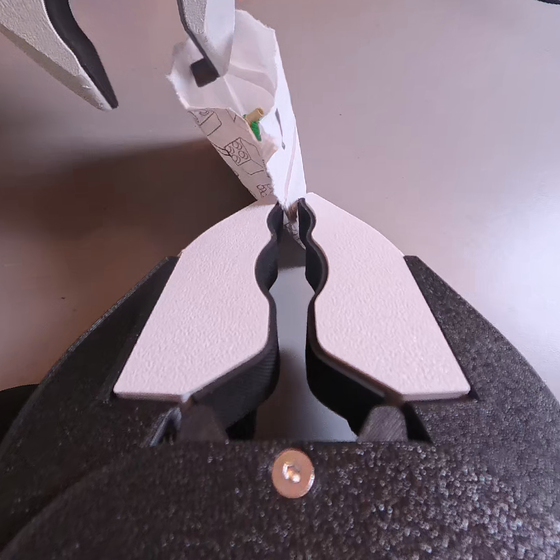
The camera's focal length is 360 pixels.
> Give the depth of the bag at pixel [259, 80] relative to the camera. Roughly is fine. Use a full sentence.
The depth of the bag at pixel [259, 80] is 12 centimeters.
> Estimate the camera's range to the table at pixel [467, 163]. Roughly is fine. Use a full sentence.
The table at pixel [467, 163] has a depth from the camera of 19 centimeters.
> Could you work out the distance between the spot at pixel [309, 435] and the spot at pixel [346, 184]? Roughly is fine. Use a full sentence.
From the spot at pixel [309, 435] to the spot at pixel [346, 184] it is 12 centimeters.
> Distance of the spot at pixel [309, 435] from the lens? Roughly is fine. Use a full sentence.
The depth of the spot at pixel [309, 435] is 15 centimeters.
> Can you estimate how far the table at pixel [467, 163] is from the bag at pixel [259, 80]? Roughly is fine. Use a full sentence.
From the bag at pixel [259, 80] to the table at pixel [467, 163] it is 13 centimeters.
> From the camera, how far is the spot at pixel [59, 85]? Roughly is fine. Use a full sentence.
From the viewpoint of this photo, the spot at pixel [59, 85] is 22 centimeters away.
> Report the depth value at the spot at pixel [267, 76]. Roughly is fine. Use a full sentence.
The camera depth at the spot at pixel [267, 76] is 11 centimeters.
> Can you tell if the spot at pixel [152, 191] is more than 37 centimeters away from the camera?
No
